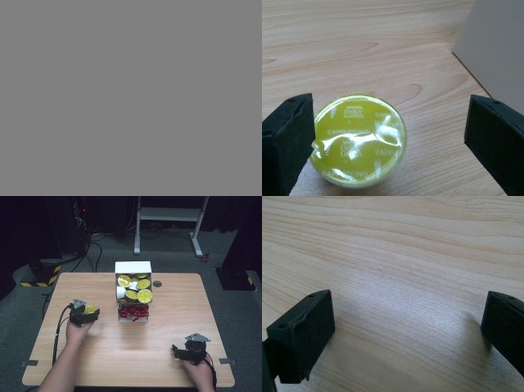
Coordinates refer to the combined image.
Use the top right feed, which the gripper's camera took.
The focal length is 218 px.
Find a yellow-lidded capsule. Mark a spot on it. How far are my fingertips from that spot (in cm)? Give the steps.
Where the fingertips would meet: pixel (388, 108), depth ≈ 11.2 cm
Yellow-lidded capsule: pixel (360, 142), depth ≈ 9.8 cm
Forward = object depth − fingertip depth = 9.8 − 11.2 = -1.4 cm
Right of the fingertips ≈ -1.4 cm
Down from the fingertips ≈ 1.5 cm
Distance = √(forward² + right² + down²) = √((-1.4)² + (-1.4)² + 1.5²) = 2.5 cm
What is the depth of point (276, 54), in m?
0.196
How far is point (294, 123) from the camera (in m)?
0.077
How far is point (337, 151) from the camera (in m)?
0.097
